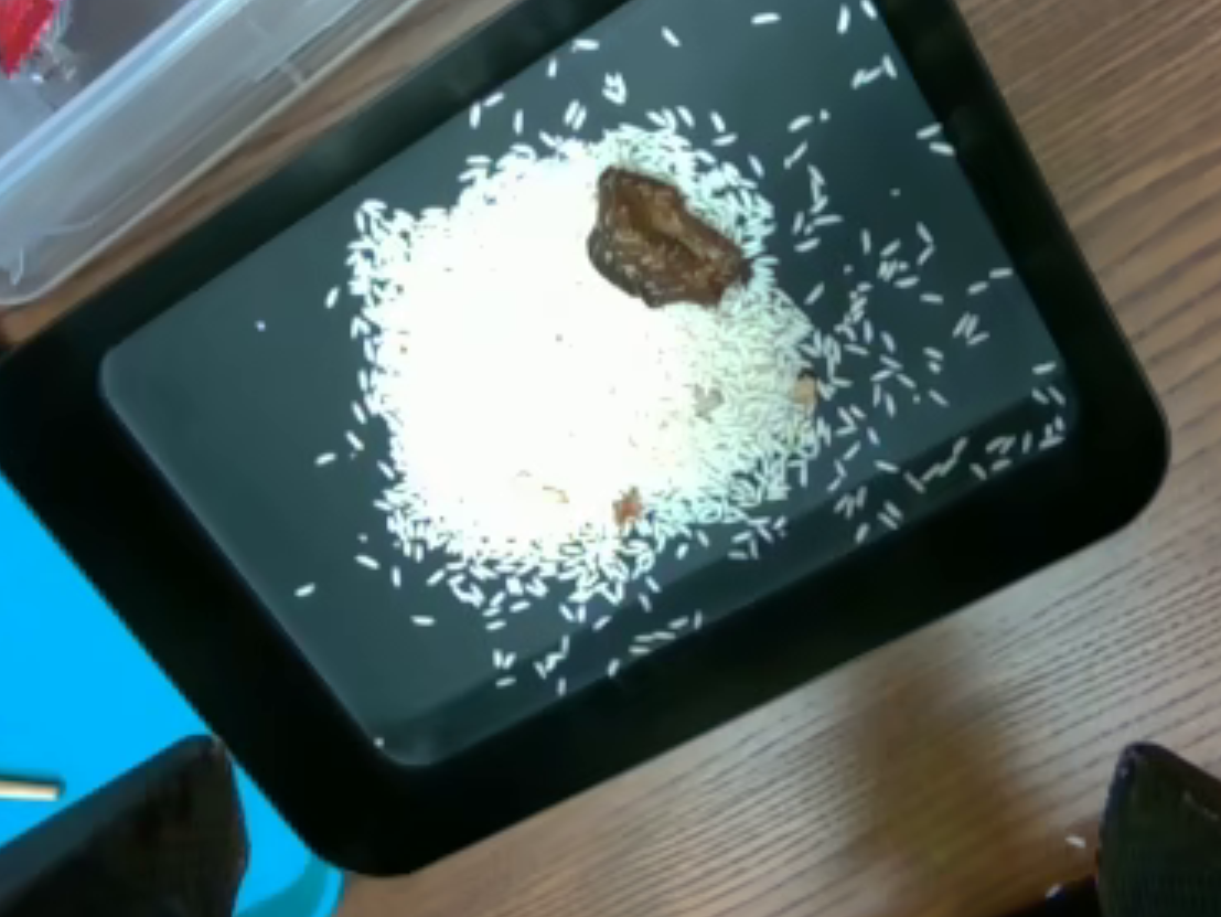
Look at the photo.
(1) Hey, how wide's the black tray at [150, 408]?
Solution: 19.7 cm
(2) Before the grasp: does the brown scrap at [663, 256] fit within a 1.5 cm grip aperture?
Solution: no
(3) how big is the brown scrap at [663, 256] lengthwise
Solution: 4.3 cm
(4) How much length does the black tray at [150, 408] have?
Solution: 28.0 cm
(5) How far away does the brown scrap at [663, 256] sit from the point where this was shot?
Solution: 28.3 cm
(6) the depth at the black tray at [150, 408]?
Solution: 32.2 cm
